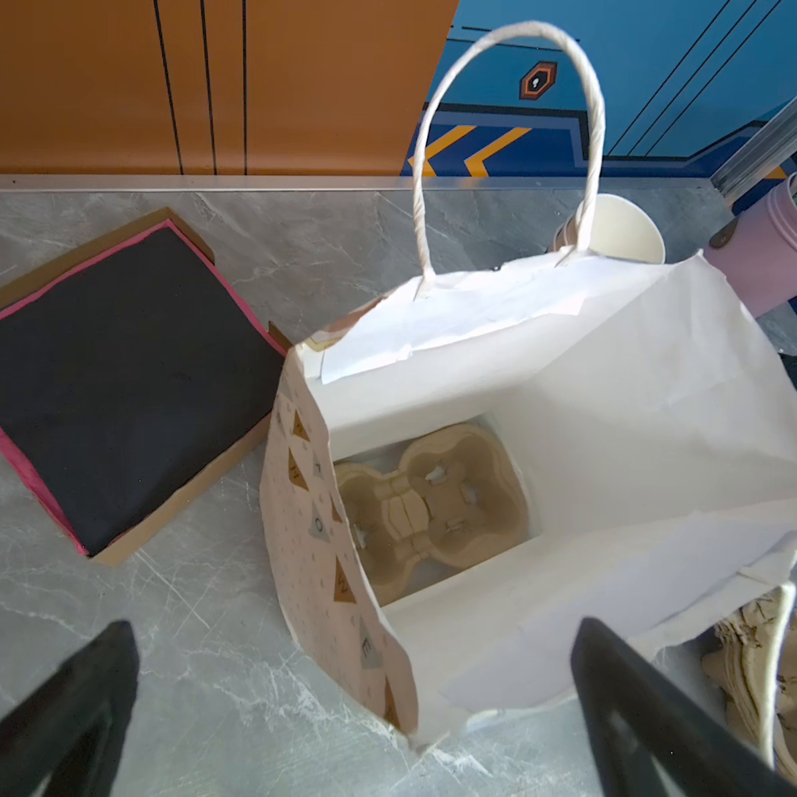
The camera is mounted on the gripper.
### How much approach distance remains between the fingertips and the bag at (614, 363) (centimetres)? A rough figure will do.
19 cm from the fingertips.

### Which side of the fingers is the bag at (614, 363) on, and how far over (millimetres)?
Roughly 158 mm to the right for the bag at (614, 363).

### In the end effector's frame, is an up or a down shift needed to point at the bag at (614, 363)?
For pointing at the bag at (614, 363), the required vertical shift in the tool frame is down.

